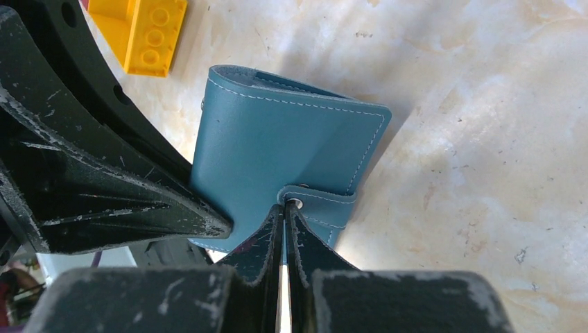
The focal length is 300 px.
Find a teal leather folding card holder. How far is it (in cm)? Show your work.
Location: (290, 135)
Endpoints: (196, 151), (357, 185)
Apparent size = √((357 - 196)² + (185 - 151)²) = 165 px
True size ≈ 7.7 cm
Distance from the camera = focal length · true size / apparent size = 300 · 7.7 / 165 = 14.0 cm
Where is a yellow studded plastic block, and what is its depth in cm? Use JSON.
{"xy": [139, 23], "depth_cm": 20.8}
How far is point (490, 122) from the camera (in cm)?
11.4
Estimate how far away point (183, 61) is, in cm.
23.6
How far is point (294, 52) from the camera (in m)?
0.168
